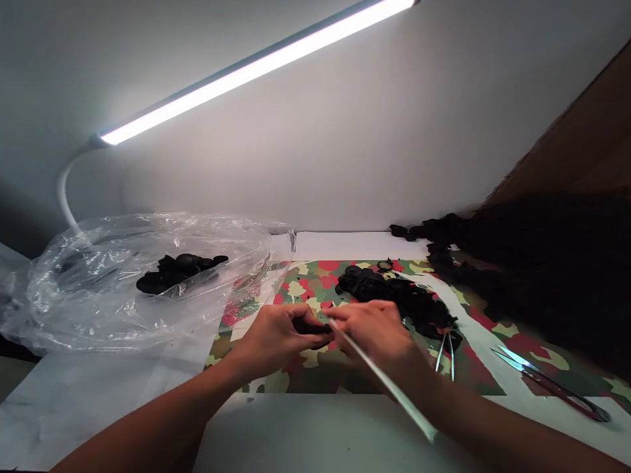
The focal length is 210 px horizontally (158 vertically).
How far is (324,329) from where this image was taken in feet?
0.862

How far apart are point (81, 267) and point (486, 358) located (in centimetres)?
68.6

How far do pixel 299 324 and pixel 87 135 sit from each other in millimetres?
420

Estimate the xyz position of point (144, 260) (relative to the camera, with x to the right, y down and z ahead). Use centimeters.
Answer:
(-36.3, 6.8, 40.0)

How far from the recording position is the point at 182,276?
384mm

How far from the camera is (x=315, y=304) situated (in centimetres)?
37.9

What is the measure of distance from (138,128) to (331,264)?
43.7 cm

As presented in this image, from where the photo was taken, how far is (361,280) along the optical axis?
39.5 cm

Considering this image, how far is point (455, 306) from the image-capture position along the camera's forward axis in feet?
1.285

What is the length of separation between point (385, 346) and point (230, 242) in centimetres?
32.9

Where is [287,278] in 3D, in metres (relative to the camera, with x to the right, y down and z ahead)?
(-0.061, 0.117, 0.425)

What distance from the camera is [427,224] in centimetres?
57.1

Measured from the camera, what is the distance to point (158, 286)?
1.178 feet

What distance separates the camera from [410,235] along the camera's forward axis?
0.569 m

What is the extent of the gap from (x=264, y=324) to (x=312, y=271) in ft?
0.734

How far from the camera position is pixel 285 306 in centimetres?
25.3

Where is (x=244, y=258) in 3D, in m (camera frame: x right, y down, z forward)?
(-0.145, 0.060, 0.403)

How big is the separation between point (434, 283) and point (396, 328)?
0.836ft
